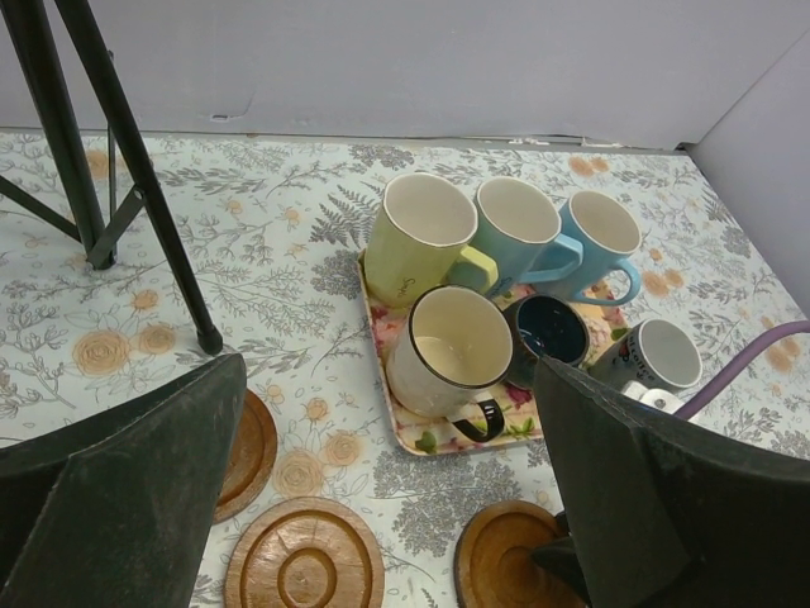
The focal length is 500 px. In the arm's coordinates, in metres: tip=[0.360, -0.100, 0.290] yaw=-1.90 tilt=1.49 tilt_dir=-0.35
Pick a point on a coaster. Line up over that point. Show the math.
Coaster: pixel (308, 554)
Going straight down, the gripper lands at: (284, 533)
Error right in the picture ≈ 0.019 m
Error up in the picture ≈ -0.013 m
Picture right, in the arm's axes = (cos(yaw), sin(yaw)) = (cos(-1.90), sin(-1.90)) = (-0.323, -0.946)
Picture up, in the arm's axes = (-sin(yaw), cos(yaw)) = (0.946, -0.323)
Move = error right × picture right + error up × picture up = 0.019 × (-0.323, -0.946) + (-0.013) × (0.946, -0.323) = (-0.018, -0.014) m
Goal = tip + move = (0.360, -0.100) + (-0.018, -0.014) = (0.342, -0.114) m
Length of the move = √((-0.018)² + (-0.014)²) = 0.023 m
Lined up already (within 0.02 m)? 0.023 ≥ 0.02, so no
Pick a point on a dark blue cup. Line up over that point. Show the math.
Dark blue cup: pixel (544, 326)
Going straight down, the gripper lands at: (284, 533)
Error right in the picture ≈ 0.215 m
Error up in the picture ≈ 0.188 m
Picture right, in the arm's axes = (cos(yaw), sin(yaw)) = (cos(-1.90), sin(-1.90)) = (-0.323, -0.946)
Picture up, in the arm's axes = (-sin(yaw), cos(yaw)) = (0.946, -0.323)
Move = error right × picture right + error up × picture up = 0.215 × (-0.323, -0.946) + 0.188 × (0.946, -0.323) = (0.108, -0.264) m
Goal = tip + move = (0.360, -0.100) + (0.108, -0.264) = (0.468, -0.364) m
Length of the move = √(0.108² + (-0.264)²) = 0.285 m
Lined up already (within 0.02 m)? 0.285 ≥ 0.02, so no
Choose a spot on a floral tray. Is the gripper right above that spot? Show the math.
Floral tray: pixel (423, 436)
Going straight down, the gripper lands at: (284, 533)
Error right in the picture ≈ 0.107 m
Error up in the picture ≈ 0.085 m
Picture right, in the arm's axes = (cos(yaw), sin(yaw)) = (cos(-1.90), sin(-1.90)) = (-0.323, -0.946)
Picture up, in the arm's axes = (-sin(yaw), cos(yaw)) = (0.946, -0.323)
Move = error right × picture right + error up × picture up = 0.107 × (-0.323, -0.946) + 0.085 × (0.946, -0.323) = (0.046, -0.129) m
Goal = tip + move = (0.360, -0.100) + (0.046, -0.129) = (0.406, -0.229) m
Length of the move = √(0.046² + (-0.129)²) = 0.137 m
Lined up (within 0.02 m)? 0.137 ≥ 0.02, so no
